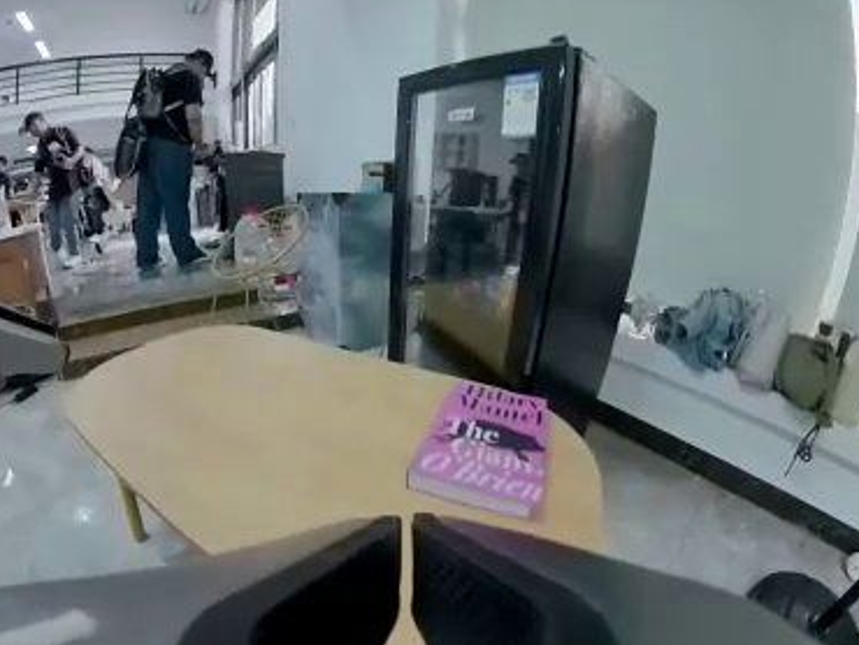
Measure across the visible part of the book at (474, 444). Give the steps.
Real span ~ 16.3 cm
Edges: (429, 432), (545, 463)
Span in pixels = sqrt((545 - 429)**2 + (463 - 432)**2) = 120 px
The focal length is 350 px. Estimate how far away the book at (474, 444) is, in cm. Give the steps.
Distance = focal length * real span / span in pixels = 350 * 16.3 / 120 = 47.5 cm
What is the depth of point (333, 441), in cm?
50.4
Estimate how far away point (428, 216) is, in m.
0.741
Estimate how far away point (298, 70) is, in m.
2.592
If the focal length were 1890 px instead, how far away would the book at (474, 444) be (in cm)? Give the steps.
Distance = focal length * real span / span in pixels = 1890 * 16.3 / 120 = 256.7 cm
